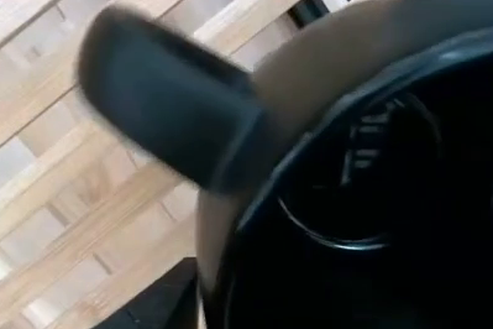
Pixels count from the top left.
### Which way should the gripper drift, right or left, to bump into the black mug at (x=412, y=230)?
right

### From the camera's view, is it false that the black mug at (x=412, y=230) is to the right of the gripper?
no

